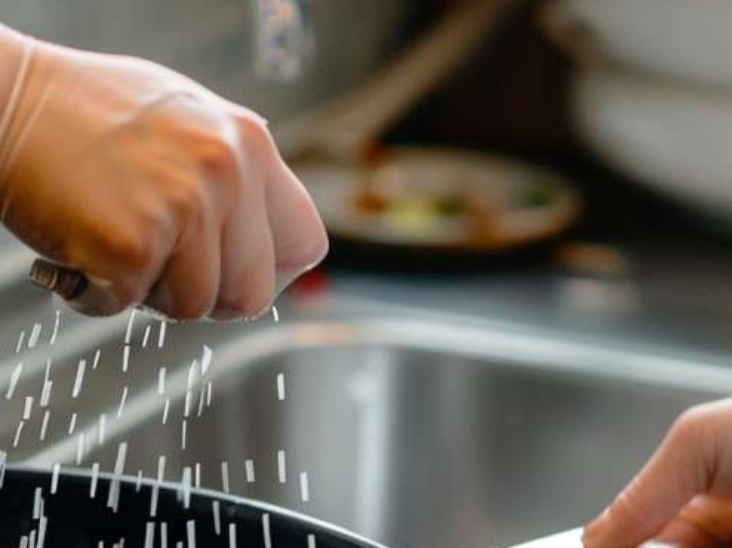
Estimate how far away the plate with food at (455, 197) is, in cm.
199.4
